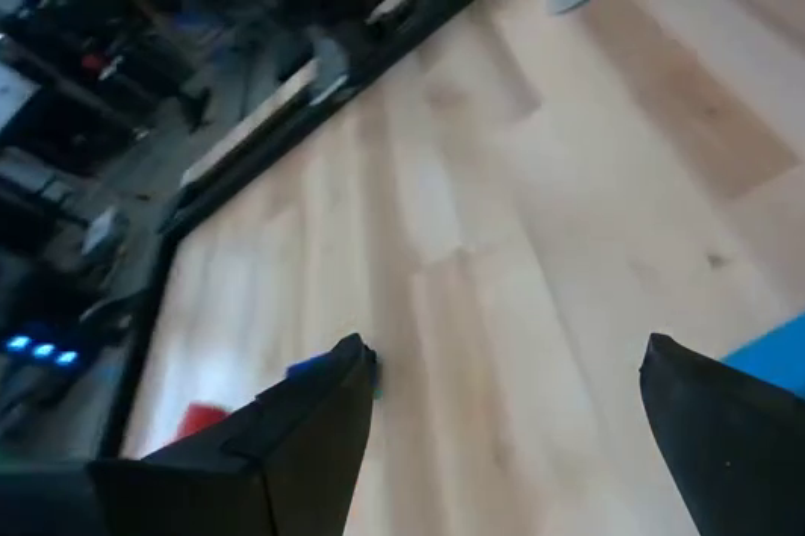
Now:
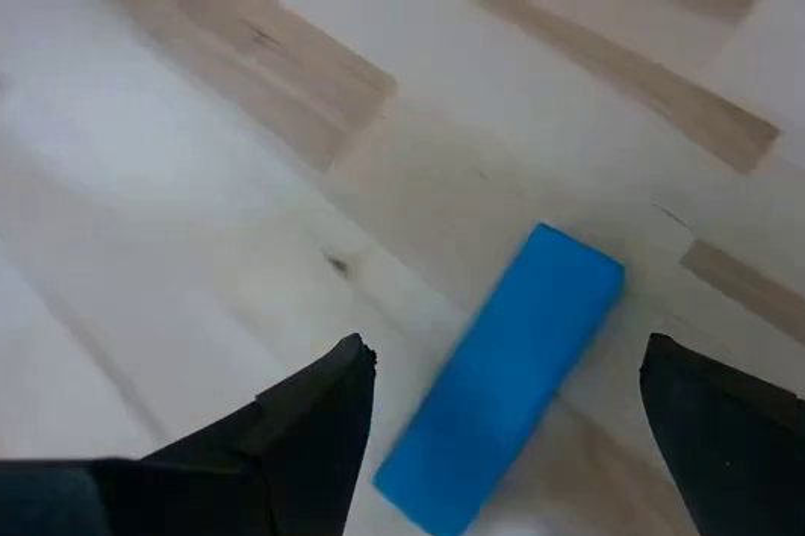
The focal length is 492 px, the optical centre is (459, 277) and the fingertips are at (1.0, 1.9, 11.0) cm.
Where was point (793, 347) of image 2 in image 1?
out of view
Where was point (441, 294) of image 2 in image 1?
[779, 297]
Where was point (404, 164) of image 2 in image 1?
[789, 213]
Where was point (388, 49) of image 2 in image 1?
out of view
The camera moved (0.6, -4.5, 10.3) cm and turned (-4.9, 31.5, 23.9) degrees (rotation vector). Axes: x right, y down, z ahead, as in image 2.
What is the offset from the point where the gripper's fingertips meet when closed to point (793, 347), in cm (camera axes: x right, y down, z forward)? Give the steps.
In image 1: out of view, so can't triangulate
Depth ≈ 11.2 cm
Right of the camera = (x - centre x) · depth / focal length = (793 - 459) · 11.2 / 492 = 7.6 cm
Down from the camera = (y - centre y) · depth / focal length = (347 - 277) · 11.2 / 492 = 1.6 cm
From the fingertips = (right, down, depth) - fingertips = (7.6, 1.6, 11.2) - (1.0, 1.9, 11.0) = (6.6, -0.3, 0.2) cm
Between the fingers? no
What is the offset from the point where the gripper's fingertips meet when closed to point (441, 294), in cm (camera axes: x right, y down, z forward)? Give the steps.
In image 1: (779, 297)
Lens distortion: small
Corrected for the turn = (779, 297) rotated by (4.9, -31.5, -23.9) degrees = (456, 195)
Shift in y = 195 - 294 = -99 px
Pixels from centre = 195 - 277 = -82 px
Depth = (focal length · move down - pixels from centre · move ahead) / shift = (492 · (-4.5) - (-82) · 10.3) / (-99) = (-2214 - (-844.6)) / (-99) = -1369.4 / (-99) = 13.8 cm
Right of the camera = (x - centre x) · depth / focal length = (441 - 459) · 13.8 / 492 = -0.5 cm
Down from the camera = (y - centre y) · depth / focal length = (294 - 277) · 13.8 / 492 = 0.5 cm
From the fingertips = (right, down, depth) - fingertips = (-0.5, 0.5, 13.8) - (1.0, 1.9, 11.0) = (-1.5, -1.4, 2.8) cm
Between the fingers? no
